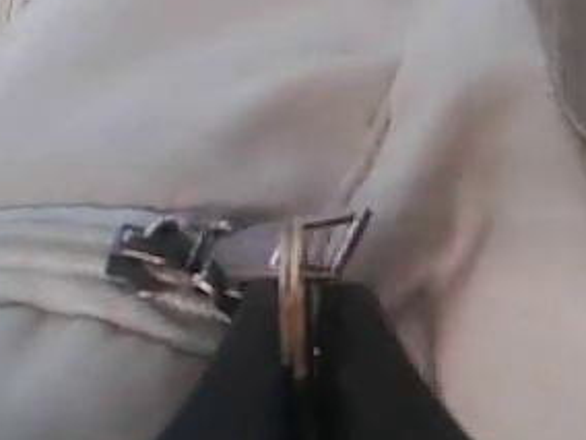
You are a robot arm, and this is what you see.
Looking through the camera, pixel (382, 341) is about 4.0 in away.
The range from the camera to pixel (194, 436) is 3.4 in.
The estimated depth of pixel (254, 399) from the camera is 3.6 in.
From the viewpoint of this photo, pixel (310, 374) is 4.1 in away.
